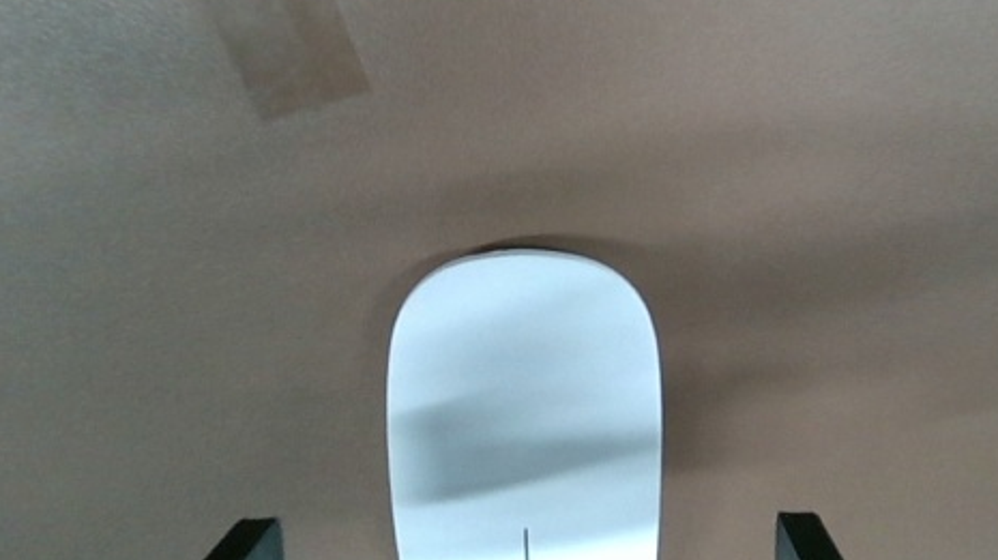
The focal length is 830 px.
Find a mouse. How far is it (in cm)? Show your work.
Pixel: (526, 477)
Endpoints: (387, 458), (662, 458)
Size in the image = 662 - 387 = 275 px
True size ~ 6.1 cm
Depth = focal length * true size / size in the image = 830 * 6.1 / 275 = 18.4 cm
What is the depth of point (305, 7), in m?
0.161
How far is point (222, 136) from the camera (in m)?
0.169
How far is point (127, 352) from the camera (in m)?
0.185
